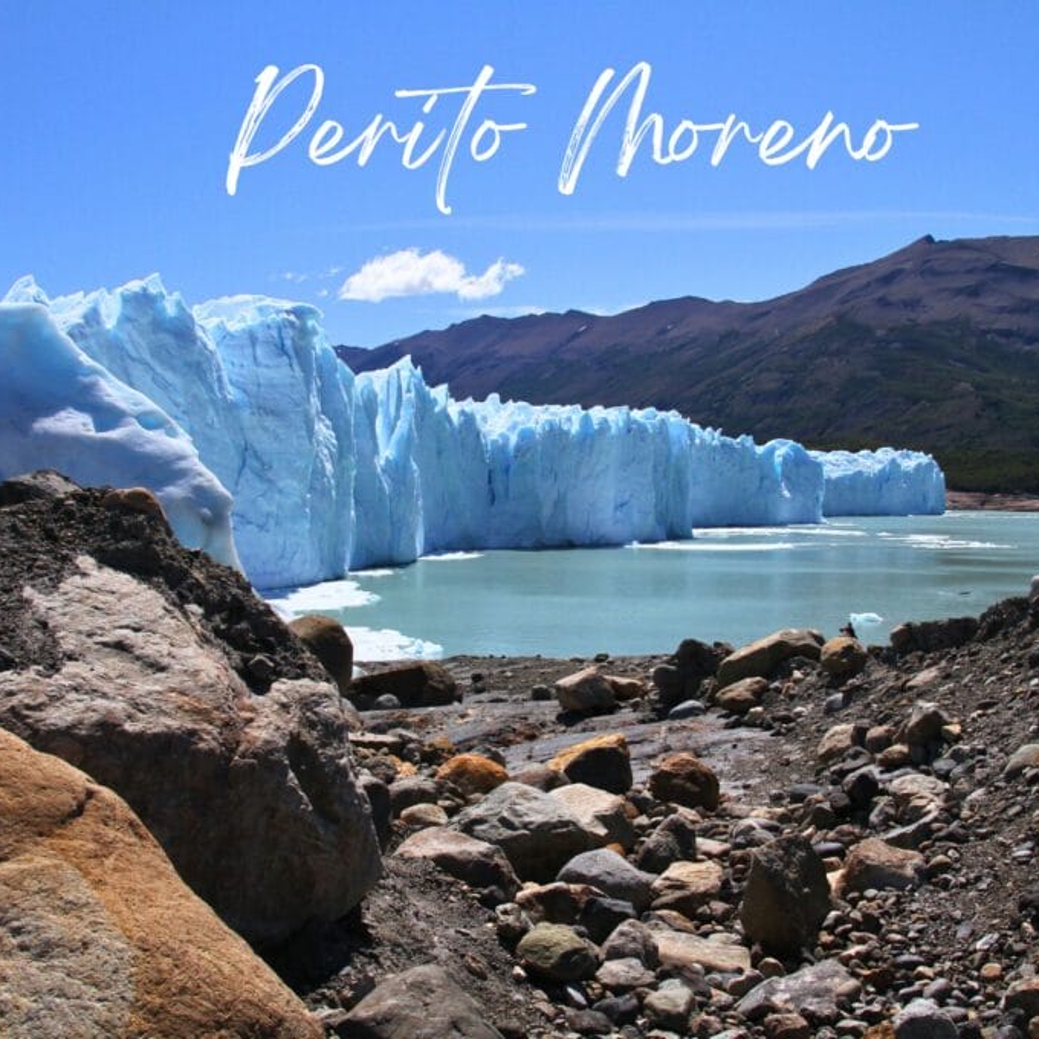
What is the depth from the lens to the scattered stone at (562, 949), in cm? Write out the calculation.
Edge pixels: (515, 954), (599, 954)
Physical size parallel to the image plane ≈ 20.3 cm
Size in pixels = 599 - 515 = 84 px
Focal length ≈ 1270 px
Distance = focal length × physical size / size in pixels = 1270 × 20.3 / 84 = 306.9 cm
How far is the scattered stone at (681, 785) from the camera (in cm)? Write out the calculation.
Edge pixels: (648, 782), (720, 782)
Physical size parallel to the image plane ≈ 29.8 cm
Size in pixels = 720 - 648 = 72 px
Distance = focal length × physical size / size in pixels = 1270 × 29.8 / 72 = 525.6 cm
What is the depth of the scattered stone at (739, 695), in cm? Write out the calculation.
Edge pixels: (716, 705), (769, 682)
Physical size parallel to the image plane ≈ 33.1 cm
Size in pixels = √((769 - 716)² + (705 - 682)²) = 58 px
Distance = focal length × physical size / size in pixels = 1270 × 33.1 / 58 = 724.8 cm
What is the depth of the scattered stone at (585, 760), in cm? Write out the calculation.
Edge pixels: (547, 764), (631, 764)
Physical size parallel to the image plane ≈ 35.7 cm
Size in pixels = 631 - 547 = 84 px
Distance = focal length × physical size / size in pixels = 1270 × 35.7 / 84 = 539.8 cm
